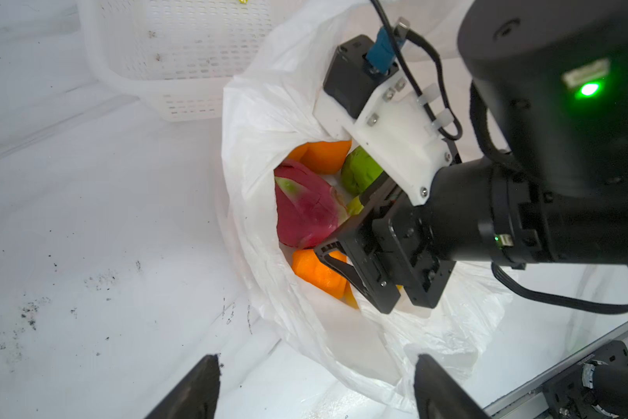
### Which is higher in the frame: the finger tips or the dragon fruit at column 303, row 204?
The dragon fruit at column 303, row 204.

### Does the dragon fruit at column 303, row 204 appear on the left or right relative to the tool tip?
Left.

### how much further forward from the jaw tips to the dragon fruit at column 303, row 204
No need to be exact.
0.19 m.

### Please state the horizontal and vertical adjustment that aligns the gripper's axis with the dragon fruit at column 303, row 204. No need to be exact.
0.01 m to the left, then 0.02 m down.

